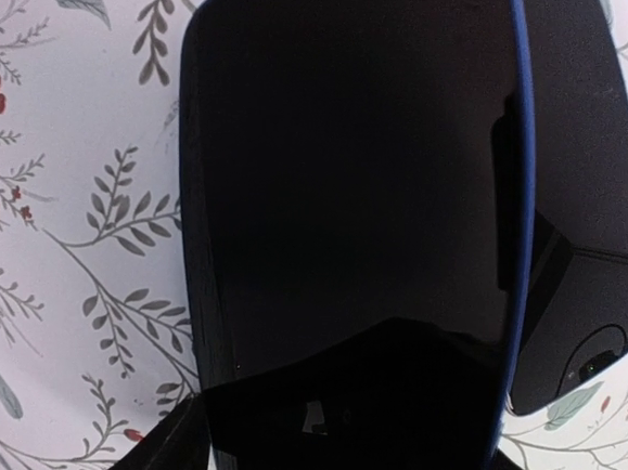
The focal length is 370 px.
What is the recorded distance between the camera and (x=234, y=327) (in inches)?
3.35

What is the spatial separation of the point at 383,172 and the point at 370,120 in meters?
0.012

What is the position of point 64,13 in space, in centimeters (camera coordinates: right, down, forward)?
(-6.9, -6.1, 7.4)

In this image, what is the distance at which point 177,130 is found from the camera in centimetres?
8.3

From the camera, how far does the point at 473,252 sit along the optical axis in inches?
3.39

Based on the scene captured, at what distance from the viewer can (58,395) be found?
0.295 ft

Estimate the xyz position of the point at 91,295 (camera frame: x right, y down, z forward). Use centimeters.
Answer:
(-6.0, 1.6, 8.7)

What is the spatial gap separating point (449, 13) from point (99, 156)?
9.6 cm

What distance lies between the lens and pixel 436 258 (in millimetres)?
85

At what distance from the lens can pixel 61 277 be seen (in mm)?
85

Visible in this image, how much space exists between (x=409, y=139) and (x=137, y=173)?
6.6 cm

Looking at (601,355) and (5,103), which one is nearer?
(5,103)

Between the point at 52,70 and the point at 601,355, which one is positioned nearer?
the point at 52,70

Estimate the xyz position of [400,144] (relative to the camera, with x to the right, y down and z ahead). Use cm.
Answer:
(2.0, -2.1, 8.2)

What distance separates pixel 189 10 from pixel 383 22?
49 mm

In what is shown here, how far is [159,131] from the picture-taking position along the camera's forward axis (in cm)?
8.3

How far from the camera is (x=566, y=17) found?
0.080 m

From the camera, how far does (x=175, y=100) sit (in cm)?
8.2

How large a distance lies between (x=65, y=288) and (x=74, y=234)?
0.016m

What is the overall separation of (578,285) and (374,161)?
7.3 centimetres
